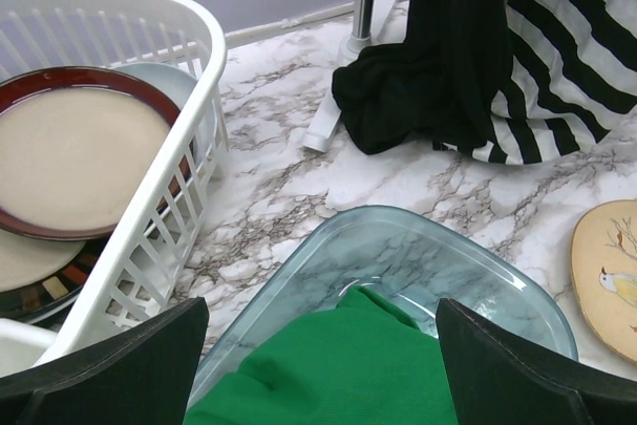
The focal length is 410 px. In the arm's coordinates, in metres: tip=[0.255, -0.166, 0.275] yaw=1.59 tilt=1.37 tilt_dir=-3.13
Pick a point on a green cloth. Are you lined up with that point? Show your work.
Green cloth: at (334, 413)
Spot straight below the gripper: (323, 387)
Error right in the picture ≈ 0.008 m
Error up in the picture ≈ -0.017 m
Picture right, in the arm's axes = (cos(yaw), sin(yaw)) = (cos(1.59), sin(1.59)) = (-0.019, 1.000)
Picture up, in the arm's axes = (-sin(yaw), cos(yaw)) = (-1.000, -0.019)
Move = error right × picture right + error up × picture up = 0.008 × (-0.019, 1.000) + (-0.017) × (-1.000, -0.019) = (0.017, 0.008) m
Goal = tip + move = (0.255, -0.166) + (0.017, 0.008) = (0.272, -0.158) m
Distance to move = √(0.017² + 0.008²) = 0.019 m
Lined up (within 0.02 m)? 0.019 < 0.02, so yes
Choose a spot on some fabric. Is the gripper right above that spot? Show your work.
Fabric: at (514, 81)
Spot straight below the gripper: (323, 387)
Error right in the picture ≈ 0.218 m
Error up in the picture ≈ 0.350 m
Picture right, in the arm's axes = (cos(yaw), sin(yaw)) = (cos(1.59), sin(1.59)) = (-0.019, 1.000)
Picture up, in the arm's axes = (-sin(yaw), cos(yaw)) = (-1.000, -0.019)
Move = error right × picture right + error up × picture up = 0.218 × (-0.019, 1.000) + 0.350 × (-1.000, -0.019) = (-0.354, 0.211) m
Goal = tip + move = (0.255, -0.166) + (-0.354, 0.211) = (-0.099, 0.045) m
Distance to move = √((-0.354)² + 0.211²) = 0.412 m
Lined up (within 0.02 m)? 0.412 ≥ 0.02, so no
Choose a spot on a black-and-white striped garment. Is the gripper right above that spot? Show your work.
Black-and-white striped garment: at (589, 57)
Spot straight below the gripper: (323, 387)
Error right in the picture ≈ 0.246 m
Error up in the picture ≈ 0.291 m
Picture right, in the arm's axes = (cos(yaw), sin(yaw)) = (cos(1.59), sin(1.59)) = (-0.019, 1.000)
Picture up, in the arm's axes = (-sin(yaw), cos(yaw)) = (-1.000, -0.019)
Move = error right × picture right + error up × picture up = 0.246 × (-0.019, 1.000) + 0.291 × (-1.000, -0.019) = (-0.296, 0.240) m
Goal = tip + move = (0.255, -0.166) + (-0.296, 0.240) = (-0.041, 0.074) m
Distance to move = √((-0.296)² + 0.240²) = 0.381 m
Lined up (within 0.02 m)? 0.381 ≥ 0.02, so no
